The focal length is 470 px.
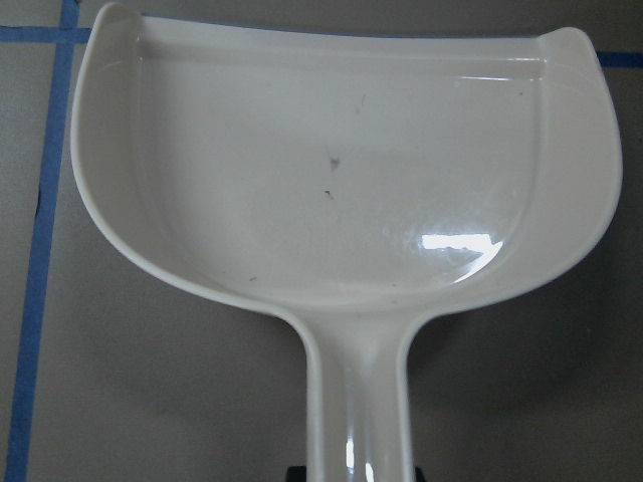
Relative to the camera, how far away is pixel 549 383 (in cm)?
23.3

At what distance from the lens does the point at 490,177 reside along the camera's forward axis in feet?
0.796

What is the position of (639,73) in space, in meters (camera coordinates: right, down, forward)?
(0.184, -0.099, 0.269)

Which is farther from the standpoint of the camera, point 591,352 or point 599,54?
point 599,54

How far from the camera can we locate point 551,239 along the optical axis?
211mm

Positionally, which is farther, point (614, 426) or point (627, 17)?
point (627, 17)

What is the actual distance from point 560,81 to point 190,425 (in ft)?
0.842

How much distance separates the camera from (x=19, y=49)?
25.5cm

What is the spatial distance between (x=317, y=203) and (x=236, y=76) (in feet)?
0.271

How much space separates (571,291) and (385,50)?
16.2 centimetres

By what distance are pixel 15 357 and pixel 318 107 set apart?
0.642 feet

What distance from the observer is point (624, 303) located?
24.3 cm

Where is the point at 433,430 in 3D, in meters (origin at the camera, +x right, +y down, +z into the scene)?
(0.054, 0.090, 0.226)

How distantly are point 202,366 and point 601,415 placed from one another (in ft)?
0.653

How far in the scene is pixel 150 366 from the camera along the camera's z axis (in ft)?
0.745

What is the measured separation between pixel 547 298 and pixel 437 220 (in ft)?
0.232

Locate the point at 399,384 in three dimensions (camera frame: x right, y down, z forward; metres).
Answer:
(0.025, 0.046, 0.153)

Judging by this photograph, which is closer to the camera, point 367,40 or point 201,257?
point 201,257

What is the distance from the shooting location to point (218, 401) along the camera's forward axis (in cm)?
22.5

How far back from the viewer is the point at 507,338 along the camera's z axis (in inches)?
9.32

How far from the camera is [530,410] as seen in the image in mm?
231
